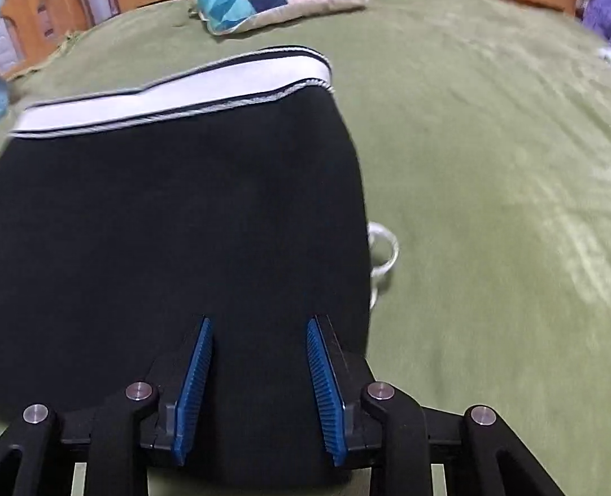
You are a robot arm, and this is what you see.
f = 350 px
From the lens, the spot at pixel (81, 301) is about 15.2 centimeters away.
From the lens, the spot at pixel (143, 418) is about 6.7 centimeters away.
From the lens, the spot at pixel (531, 268) is about 19.3 centimeters away.
From the lens, the spot at pixel (188, 14) is about 72.3 centimeters away.
From the lens, the spot at pixel (69, 0) is about 74.9 centimeters away.
From the lens, the spot at pixel (349, 463) is about 6.7 centimeters away.
